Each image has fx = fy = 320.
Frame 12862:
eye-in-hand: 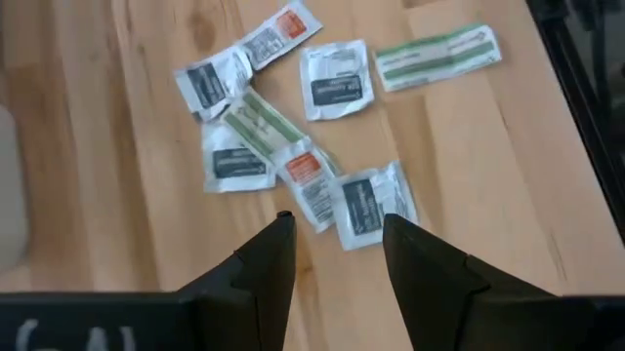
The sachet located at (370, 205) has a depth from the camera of 220 mm.
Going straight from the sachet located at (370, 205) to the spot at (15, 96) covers 273 mm.
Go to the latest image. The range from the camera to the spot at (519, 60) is 237 mm.
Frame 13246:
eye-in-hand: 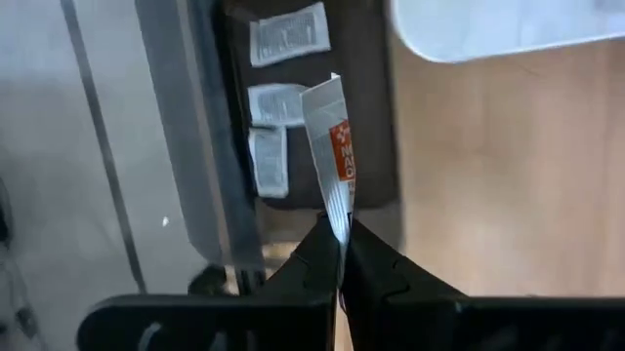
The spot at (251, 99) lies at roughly 246 mm from the camera.
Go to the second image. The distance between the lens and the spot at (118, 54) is 307 mm.
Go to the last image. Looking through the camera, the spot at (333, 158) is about 85 mm away.
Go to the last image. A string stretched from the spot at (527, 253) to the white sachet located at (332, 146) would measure 202 mm.
